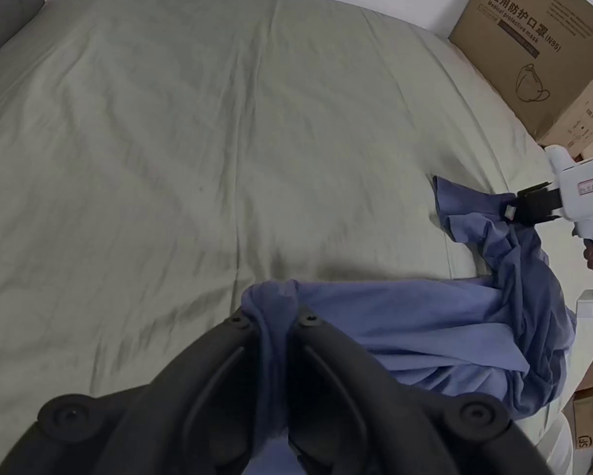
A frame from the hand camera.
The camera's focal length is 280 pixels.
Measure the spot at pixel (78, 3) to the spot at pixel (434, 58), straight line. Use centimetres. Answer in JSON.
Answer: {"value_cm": 100.1}
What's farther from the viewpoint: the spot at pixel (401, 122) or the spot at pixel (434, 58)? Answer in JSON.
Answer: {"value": "spot at pixel (434, 58)"}
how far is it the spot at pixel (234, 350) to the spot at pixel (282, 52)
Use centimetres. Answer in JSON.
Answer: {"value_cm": 48.5}
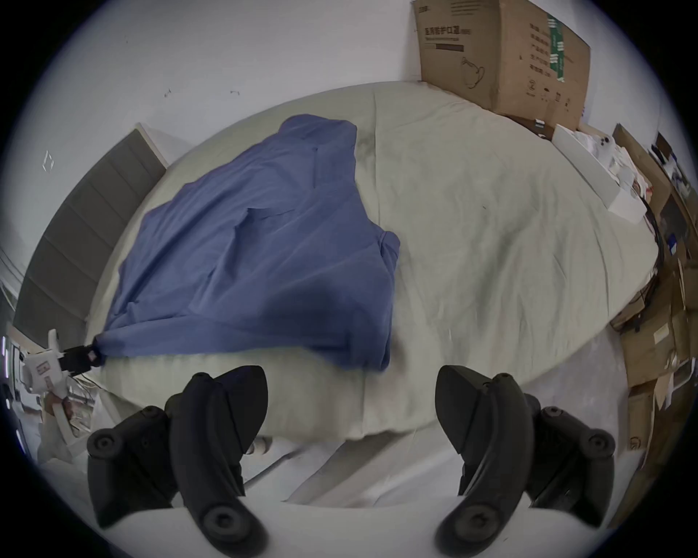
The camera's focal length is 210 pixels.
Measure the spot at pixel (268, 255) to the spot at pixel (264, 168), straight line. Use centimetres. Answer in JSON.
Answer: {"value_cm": 23.0}
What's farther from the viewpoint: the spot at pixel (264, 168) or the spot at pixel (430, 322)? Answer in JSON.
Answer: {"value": "spot at pixel (264, 168)"}
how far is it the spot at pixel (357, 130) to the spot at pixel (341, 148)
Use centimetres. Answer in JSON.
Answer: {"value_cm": 8.9}
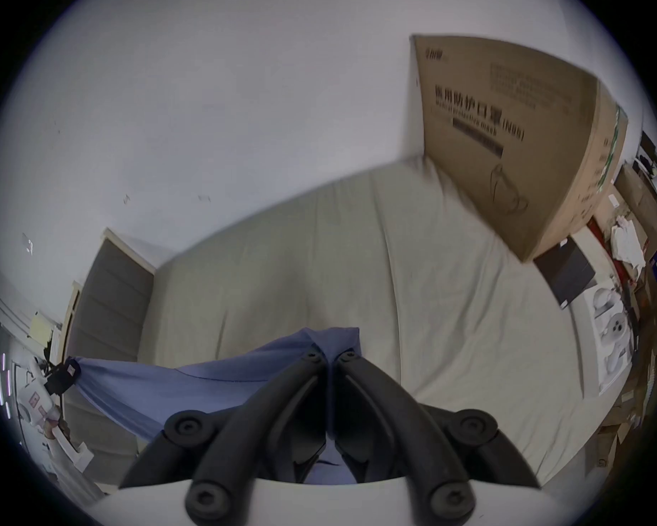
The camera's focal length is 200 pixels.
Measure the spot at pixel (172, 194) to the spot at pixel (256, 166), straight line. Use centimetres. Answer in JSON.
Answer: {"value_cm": 38.0}
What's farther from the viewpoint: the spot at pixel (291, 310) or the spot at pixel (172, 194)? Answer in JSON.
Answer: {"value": "spot at pixel (172, 194)"}
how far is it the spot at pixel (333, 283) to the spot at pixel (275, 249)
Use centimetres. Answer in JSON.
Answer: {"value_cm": 24.7}
